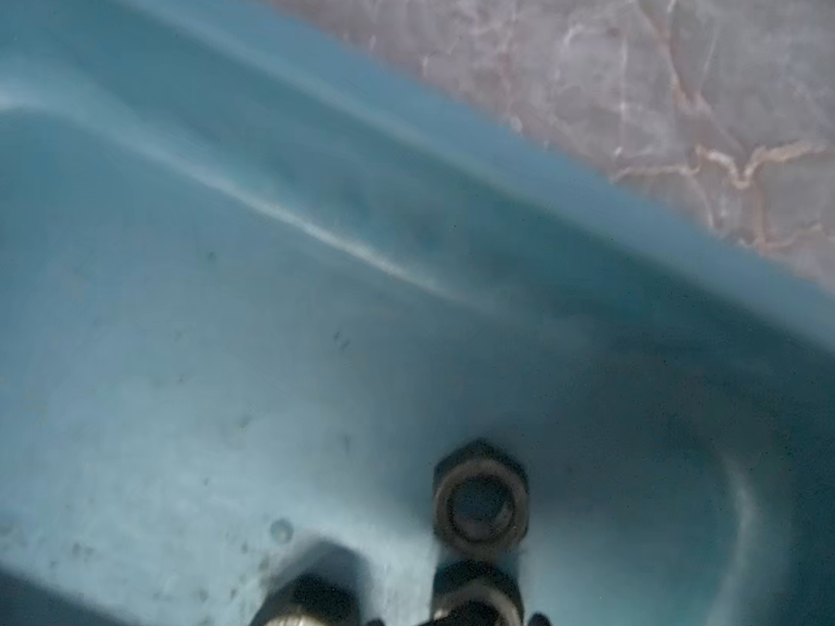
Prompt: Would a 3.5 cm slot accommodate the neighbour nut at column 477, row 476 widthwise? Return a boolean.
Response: true

